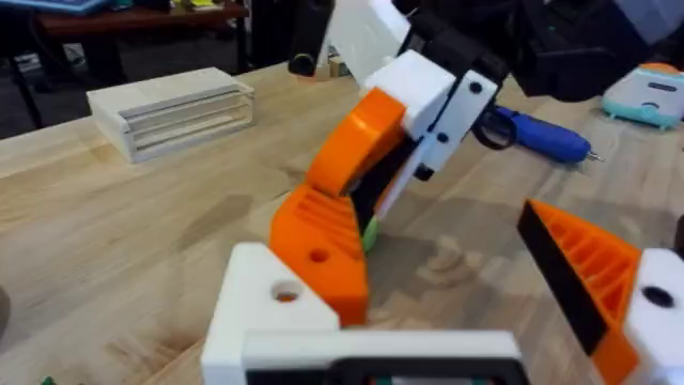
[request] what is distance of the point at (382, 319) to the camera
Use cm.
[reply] about 33.3 cm
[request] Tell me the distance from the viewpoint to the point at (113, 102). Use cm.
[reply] about 48.0 cm
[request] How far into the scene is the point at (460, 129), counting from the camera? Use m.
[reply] about 0.231 m
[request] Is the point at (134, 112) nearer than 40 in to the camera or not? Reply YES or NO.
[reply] YES
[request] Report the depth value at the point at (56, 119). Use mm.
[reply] about 2144 mm
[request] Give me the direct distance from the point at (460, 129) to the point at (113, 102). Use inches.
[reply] about 17.2 in
